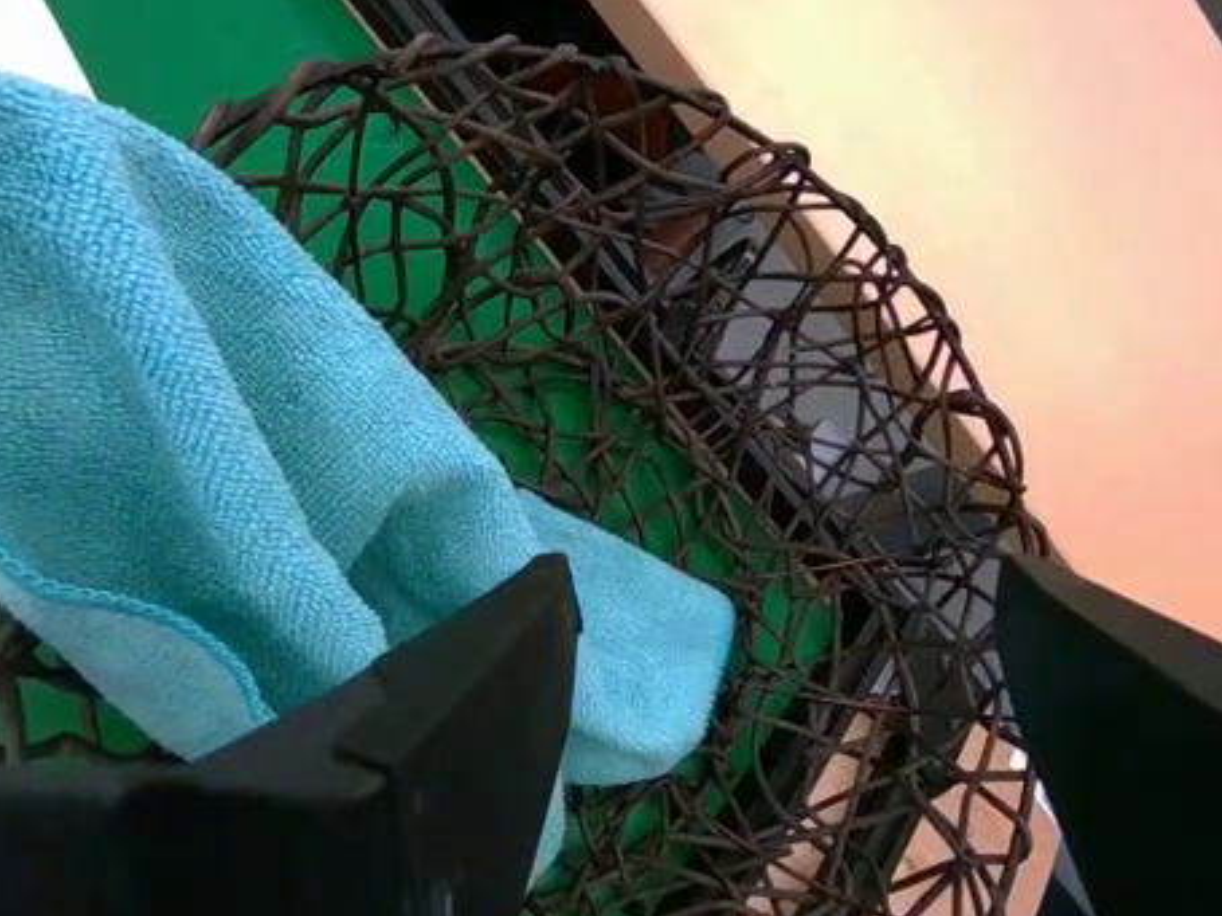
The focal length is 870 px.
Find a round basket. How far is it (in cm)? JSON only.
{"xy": [670, 323], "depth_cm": 36.0}
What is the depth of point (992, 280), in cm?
53.7
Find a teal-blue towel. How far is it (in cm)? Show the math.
Location: (216, 495)
Edge pixels: (66, 657), (359, 310)
Apparent span = √((359 − 66)² + (657 − 310)²) = 454 px
Actual span ≈ 8.8 cm
Distance = focal length × actual span / apparent span = 870 × 8.8 / 454 = 16.9 cm
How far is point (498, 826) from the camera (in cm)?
7.6
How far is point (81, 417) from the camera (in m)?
0.14
